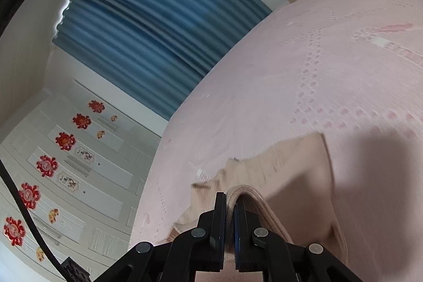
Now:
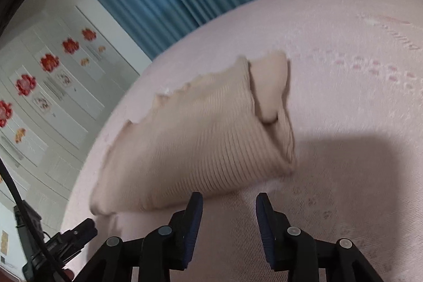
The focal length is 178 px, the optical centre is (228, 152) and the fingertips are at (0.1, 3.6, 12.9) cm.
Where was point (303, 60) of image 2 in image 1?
[337, 132]
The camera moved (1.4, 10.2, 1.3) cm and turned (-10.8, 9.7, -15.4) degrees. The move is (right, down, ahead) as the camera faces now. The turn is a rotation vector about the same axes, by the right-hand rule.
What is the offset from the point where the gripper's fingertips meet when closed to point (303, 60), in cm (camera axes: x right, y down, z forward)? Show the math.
Same point in image 1: (337, 132)
Lens distortion: too large to triangulate
Depth by eye: about 22.0 cm
Right of the camera: about 11.0 cm
Down from the camera: about -13.5 cm
From the fingertips = (right, down, depth) - fingertips = (11.0, -13.5, 22.0) - (0.1, 3.6, 12.9) = (10.9, -17.1, 9.1) cm
Between the fingers? no
